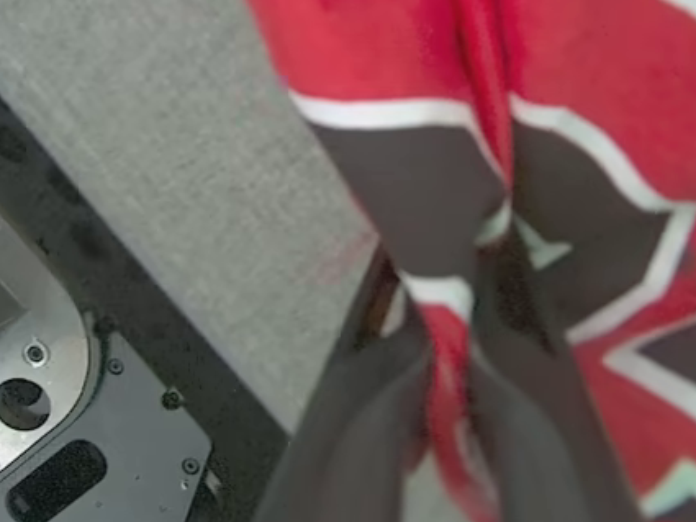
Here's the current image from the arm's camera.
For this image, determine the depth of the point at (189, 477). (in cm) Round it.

41 centimeters.

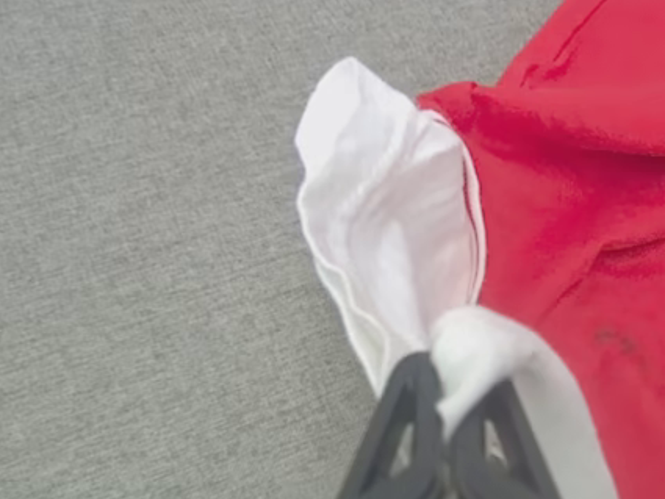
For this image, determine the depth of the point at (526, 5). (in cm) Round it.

31 centimeters.

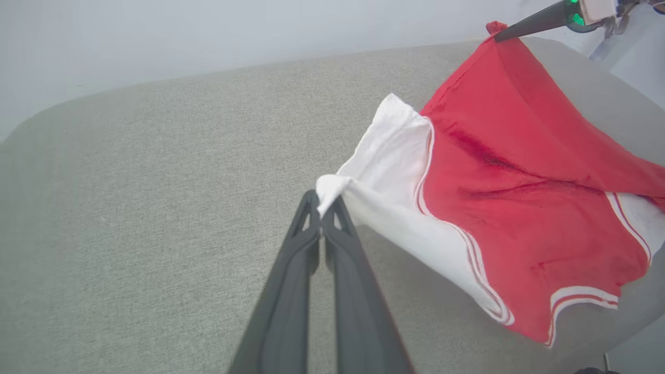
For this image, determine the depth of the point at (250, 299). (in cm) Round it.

21 centimeters.

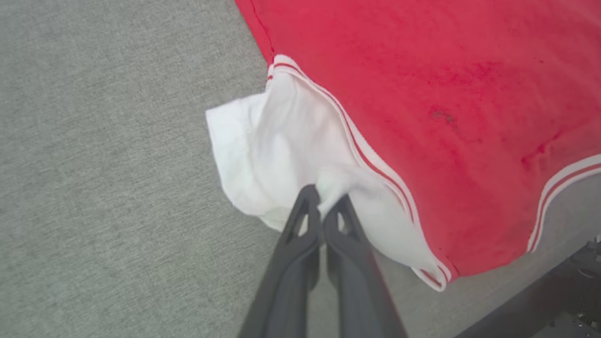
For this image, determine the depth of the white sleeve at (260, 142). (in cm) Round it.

17 centimeters.

